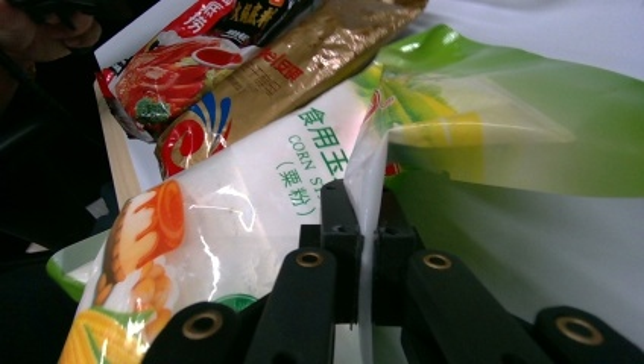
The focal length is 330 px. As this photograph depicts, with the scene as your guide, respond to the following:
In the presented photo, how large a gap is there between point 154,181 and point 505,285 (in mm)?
223

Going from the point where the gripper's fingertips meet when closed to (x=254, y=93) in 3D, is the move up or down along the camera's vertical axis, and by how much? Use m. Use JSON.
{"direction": "up", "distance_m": 0.057}

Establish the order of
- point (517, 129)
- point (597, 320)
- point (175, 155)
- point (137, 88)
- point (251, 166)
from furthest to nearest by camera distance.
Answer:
point (137, 88) > point (175, 155) > point (251, 166) > point (517, 129) > point (597, 320)

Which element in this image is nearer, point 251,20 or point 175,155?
point 175,155

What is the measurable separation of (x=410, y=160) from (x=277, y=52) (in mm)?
140

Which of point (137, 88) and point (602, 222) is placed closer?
point (602, 222)

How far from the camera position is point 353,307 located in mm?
79

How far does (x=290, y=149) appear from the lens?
0.451 feet

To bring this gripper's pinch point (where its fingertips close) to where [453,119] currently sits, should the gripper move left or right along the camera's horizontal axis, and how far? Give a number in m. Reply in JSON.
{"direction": "right", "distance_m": 0.025}

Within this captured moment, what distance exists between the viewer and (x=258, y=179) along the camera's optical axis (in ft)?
0.42

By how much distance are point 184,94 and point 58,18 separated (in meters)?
0.18

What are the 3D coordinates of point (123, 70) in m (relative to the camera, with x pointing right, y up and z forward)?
(-0.167, 0.094, 0.277)

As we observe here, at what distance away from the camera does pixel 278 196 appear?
4.81 inches

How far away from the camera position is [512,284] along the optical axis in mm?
109

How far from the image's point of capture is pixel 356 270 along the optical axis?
7.7 cm

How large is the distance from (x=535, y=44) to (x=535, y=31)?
1.0 centimetres

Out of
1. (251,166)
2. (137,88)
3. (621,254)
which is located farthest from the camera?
(137,88)

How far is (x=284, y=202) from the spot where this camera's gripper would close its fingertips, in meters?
0.02

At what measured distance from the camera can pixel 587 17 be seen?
154 millimetres

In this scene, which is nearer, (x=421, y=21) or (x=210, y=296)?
(x=210, y=296)

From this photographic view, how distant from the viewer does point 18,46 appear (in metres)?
0.30

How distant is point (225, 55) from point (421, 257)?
220 millimetres

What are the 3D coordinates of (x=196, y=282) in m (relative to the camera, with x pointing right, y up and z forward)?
(-0.036, -0.029, 0.095)

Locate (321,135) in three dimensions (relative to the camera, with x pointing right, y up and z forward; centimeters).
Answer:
(0.0, 2.0, 14.1)

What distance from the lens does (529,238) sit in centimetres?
11.4

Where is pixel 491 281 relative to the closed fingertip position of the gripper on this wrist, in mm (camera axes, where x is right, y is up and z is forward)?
(50, -28, 1)
